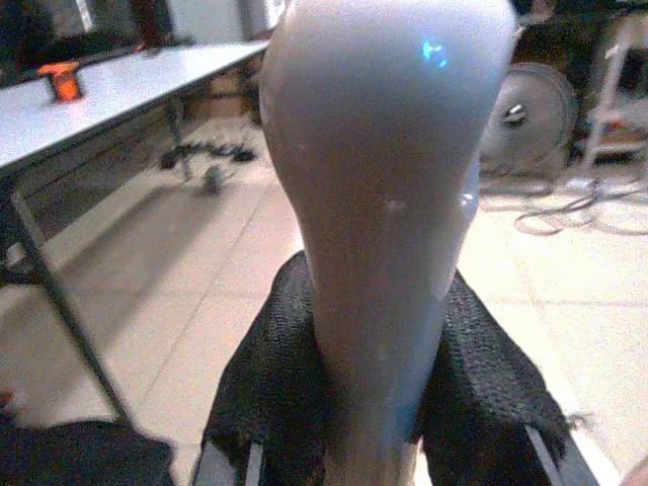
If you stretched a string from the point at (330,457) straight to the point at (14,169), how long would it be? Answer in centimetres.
79.5 cm
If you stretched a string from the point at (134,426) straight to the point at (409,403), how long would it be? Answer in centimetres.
96.4 cm
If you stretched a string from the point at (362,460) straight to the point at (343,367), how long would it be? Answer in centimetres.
2.2 cm
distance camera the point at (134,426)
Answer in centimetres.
85.8 cm
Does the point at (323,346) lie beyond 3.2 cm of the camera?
yes
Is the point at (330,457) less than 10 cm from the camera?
yes
